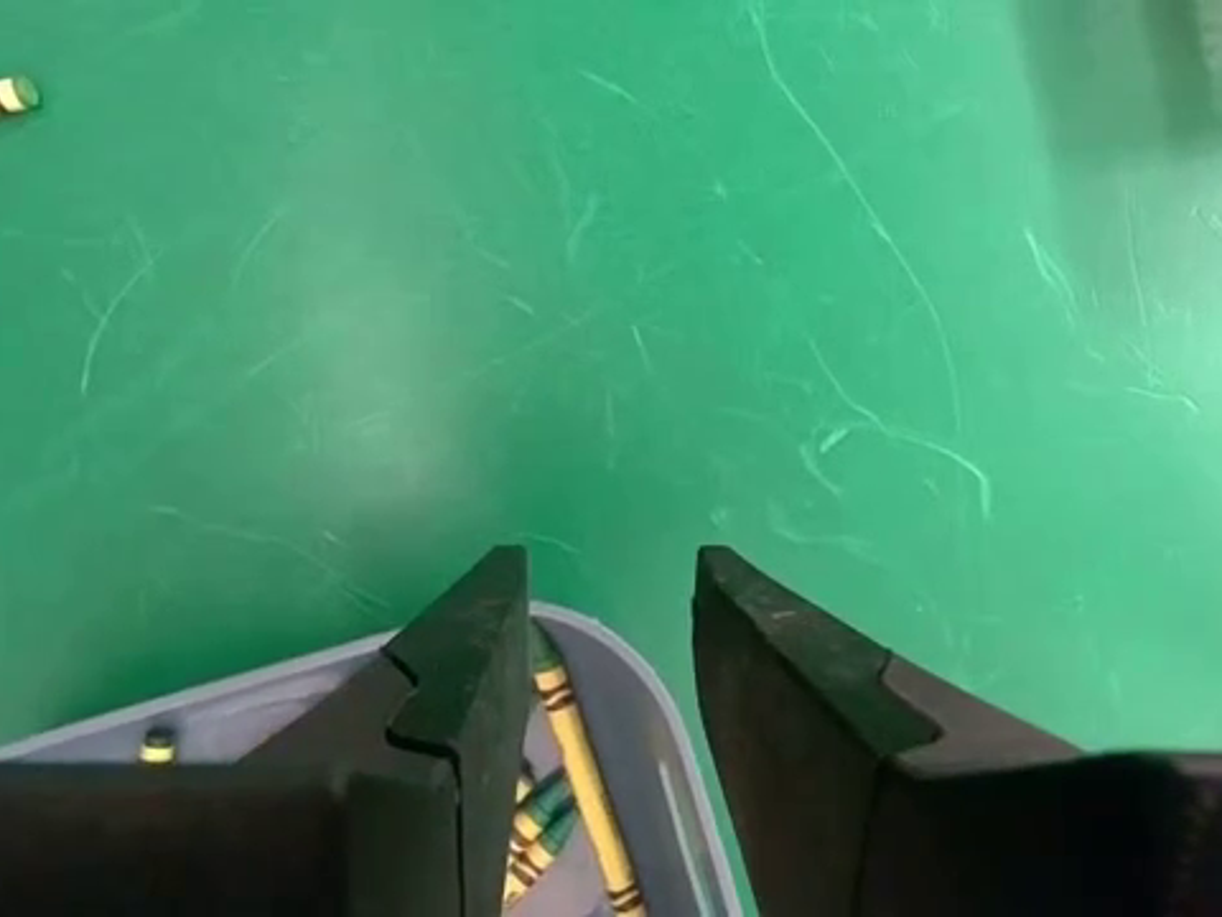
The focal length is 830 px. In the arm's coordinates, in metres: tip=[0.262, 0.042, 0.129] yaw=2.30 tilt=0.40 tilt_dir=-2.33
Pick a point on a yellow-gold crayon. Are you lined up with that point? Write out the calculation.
Yellow-gold crayon: at (6, 98)
Going straight down, the gripper lands at: (596, 532)
Offset right in the image ~ -0.170 m
Offset up in the image ~ 0.124 m
Image right, in the arm's axes = (cos(yaw), sin(yaw)) = (cos(2.30), sin(2.30)) = (-0.666, 0.746)
Image up, in the arm's axes = (-sin(yaw), cos(yaw)) = (-0.746, -0.666)
Move = offset right * image right + offset up * image up = -0.170 * (-0.666, 0.746) + 0.124 * (-0.746, -0.666) = (0.021, -0.209) m
Goal = tip + move = (0.262, 0.042) + (0.021, -0.209) = (0.283, -0.167) m
Length of the move = sqrt(0.021**2 + (-0.209)**2) = 0.210 m
Lined up (within 0.02 m)? 0.210 >= 0.02, so no
